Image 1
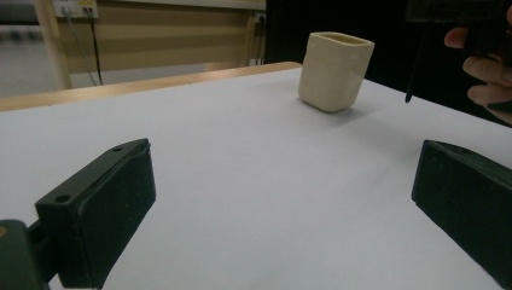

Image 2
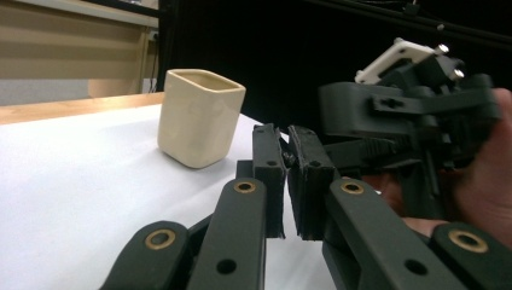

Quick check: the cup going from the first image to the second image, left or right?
left

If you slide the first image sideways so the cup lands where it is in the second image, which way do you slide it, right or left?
left

